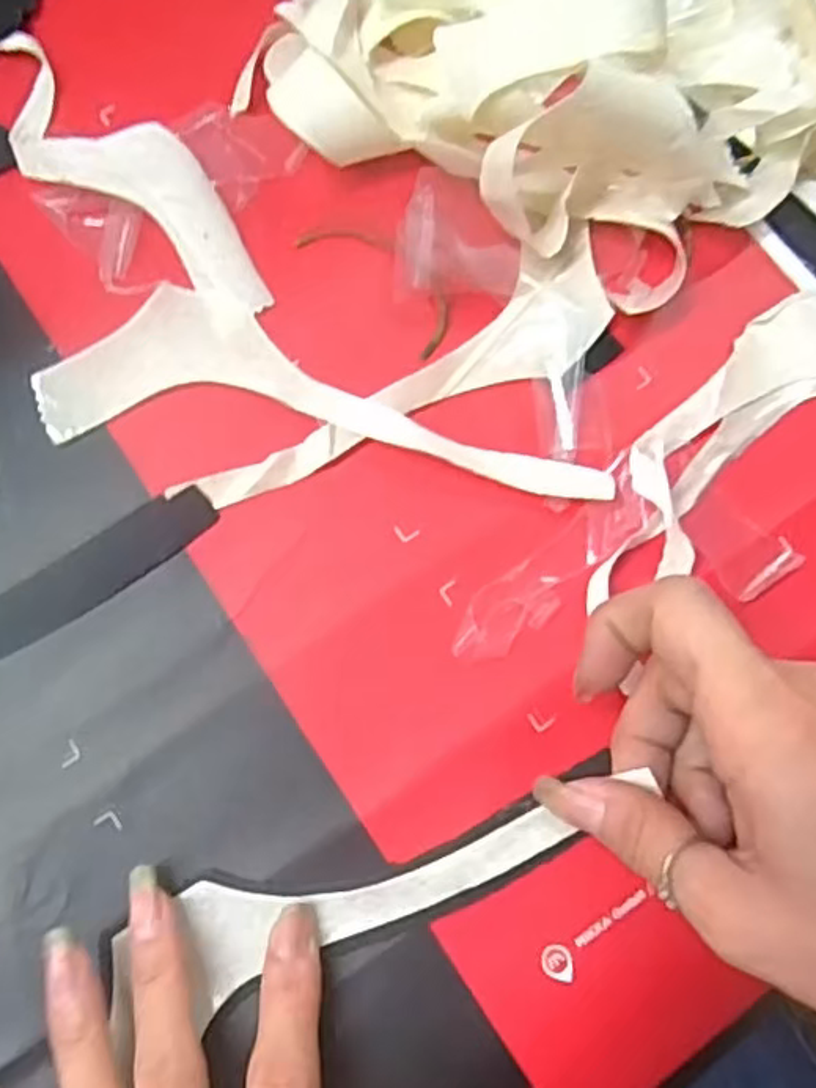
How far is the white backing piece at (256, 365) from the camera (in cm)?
29.2
